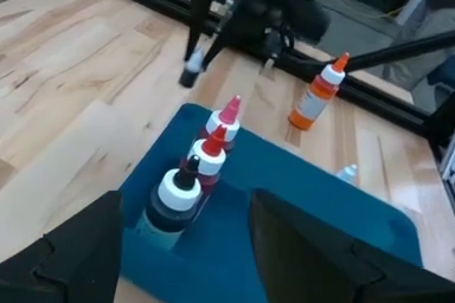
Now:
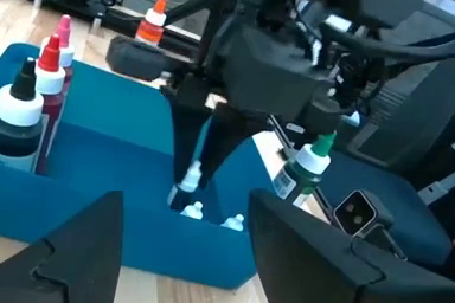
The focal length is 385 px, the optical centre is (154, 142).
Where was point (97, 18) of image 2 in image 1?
[271, 59]
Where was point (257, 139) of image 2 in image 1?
[428, 226]
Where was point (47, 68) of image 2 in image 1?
[210, 153]
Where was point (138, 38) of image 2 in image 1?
[308, 93]
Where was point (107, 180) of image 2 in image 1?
[244, 249]
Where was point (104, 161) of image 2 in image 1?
[246, 227]
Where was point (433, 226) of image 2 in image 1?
out of view
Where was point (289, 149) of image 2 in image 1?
out of view
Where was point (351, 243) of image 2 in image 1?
on the gripper
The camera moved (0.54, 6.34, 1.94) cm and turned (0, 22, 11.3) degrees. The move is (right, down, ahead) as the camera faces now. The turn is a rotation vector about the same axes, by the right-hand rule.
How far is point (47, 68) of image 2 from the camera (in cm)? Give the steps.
Match in image 1: (210, 153)
Lens distortion: small
With the camera's turn undone = (210, 153) rotated by (0, -22, -11.3) degrees = (62, 157)
Shift in y = 157 - 68 = 89 px
Pixels from centre = 157 - 142 = 15 px
Depth = (focal length × move down - pixels from centre × move ahead) / shift = (385 × 6.34 - 15 × 1.94) / 89 = (2440.9 - 29.1) / 89 = 2411.8 / 89 = 27.1 cm
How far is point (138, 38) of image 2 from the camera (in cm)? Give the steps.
Match in image 1: (308, 93)
Lens distortion: small
With the camera's turn undone = (308, 93) rotated by (0, -22, -11.3) degrees = (142, 83)
Shift in y = 83 - 38 = 45 px
Pixels from centre = 83 - 142 = -59 px
Depth = (focal length × move down - pixels from centre × move ahead) / shift = (385 × 6.34 - (-59) × 1.94) / 45 = (2440.9 - (-114.46)) / 45 = 2555.36 / 45 = 56.8 cm
